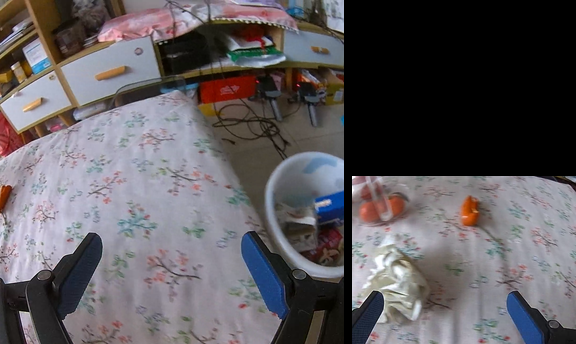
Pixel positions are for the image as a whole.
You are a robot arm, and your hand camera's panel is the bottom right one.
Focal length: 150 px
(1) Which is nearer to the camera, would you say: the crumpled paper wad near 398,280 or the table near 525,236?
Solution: The crumpled paper wad.
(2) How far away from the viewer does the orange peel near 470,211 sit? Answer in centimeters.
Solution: Roughly 22 centimeters.
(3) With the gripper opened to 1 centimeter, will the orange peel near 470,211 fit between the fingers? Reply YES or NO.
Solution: NO.
